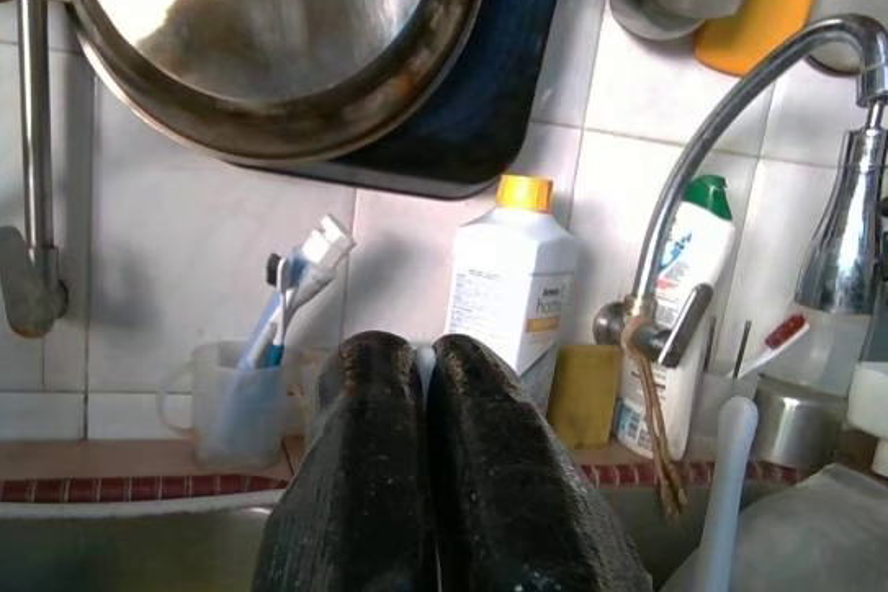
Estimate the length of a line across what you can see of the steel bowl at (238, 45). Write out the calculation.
Actual size ≈ 24.3 cm
Edge pixels: (82, 45), (461, 45)
Size in the image = 461 − 82 = 379 px
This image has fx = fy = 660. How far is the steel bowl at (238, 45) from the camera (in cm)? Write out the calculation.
Depth = focal length × actual size / size in the image = 660 × 24.3 / 379 = 42.3 cm
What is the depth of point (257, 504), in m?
0.43
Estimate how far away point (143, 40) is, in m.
0.39
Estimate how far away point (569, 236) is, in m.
0.47
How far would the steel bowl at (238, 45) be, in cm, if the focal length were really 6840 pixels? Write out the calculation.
Depth = focal length × actual size / size in the image = 6840 × 24.3 / 379 = 438.6 cm
